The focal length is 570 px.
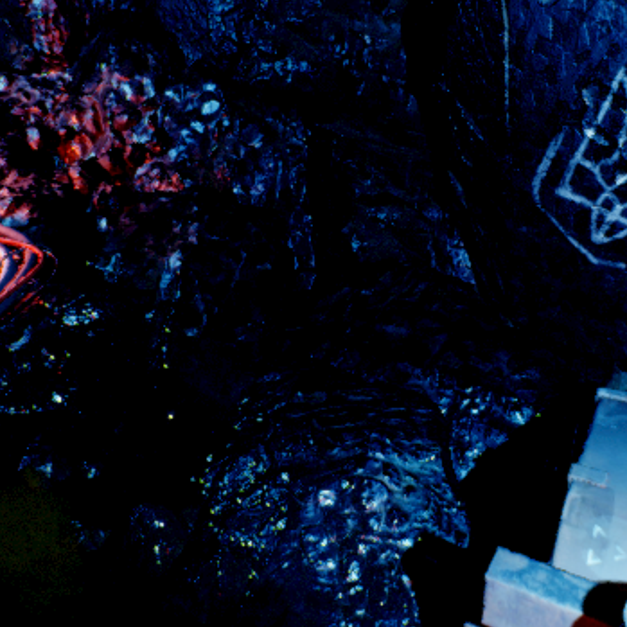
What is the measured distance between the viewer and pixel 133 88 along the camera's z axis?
482cm

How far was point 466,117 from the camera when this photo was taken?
286cm

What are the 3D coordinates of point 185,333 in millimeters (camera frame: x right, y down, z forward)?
(-728, 84, 3637)

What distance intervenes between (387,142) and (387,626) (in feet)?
9.26

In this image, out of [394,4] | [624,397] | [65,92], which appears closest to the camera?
[624,397]

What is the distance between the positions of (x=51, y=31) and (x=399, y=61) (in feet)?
11.3

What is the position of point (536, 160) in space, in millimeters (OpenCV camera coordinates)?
(1083, -738, 2588)

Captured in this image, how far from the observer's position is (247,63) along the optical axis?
4.25 meters

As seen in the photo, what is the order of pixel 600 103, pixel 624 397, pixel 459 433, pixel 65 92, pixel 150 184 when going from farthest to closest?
pixel 65 92
pixel 150 184
pixel 459 433
pixel 624 397
pixel 600 103

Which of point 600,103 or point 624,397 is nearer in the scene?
point 600,103

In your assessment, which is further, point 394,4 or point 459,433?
point 394,4

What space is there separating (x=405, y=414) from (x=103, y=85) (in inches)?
155

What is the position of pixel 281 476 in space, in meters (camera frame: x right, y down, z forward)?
(-0.11, 0.67, 2.68)

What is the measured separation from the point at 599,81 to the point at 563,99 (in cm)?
18

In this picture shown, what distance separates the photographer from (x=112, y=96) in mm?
4891

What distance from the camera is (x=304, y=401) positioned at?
3.08 metres

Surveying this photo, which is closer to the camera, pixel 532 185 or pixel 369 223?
pixel 532 185

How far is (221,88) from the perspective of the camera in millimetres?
4327

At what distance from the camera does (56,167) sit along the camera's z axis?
5.29m

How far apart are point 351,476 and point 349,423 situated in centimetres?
31

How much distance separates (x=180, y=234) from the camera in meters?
4.13

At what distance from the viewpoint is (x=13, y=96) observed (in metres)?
5.37

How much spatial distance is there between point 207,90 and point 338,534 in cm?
341
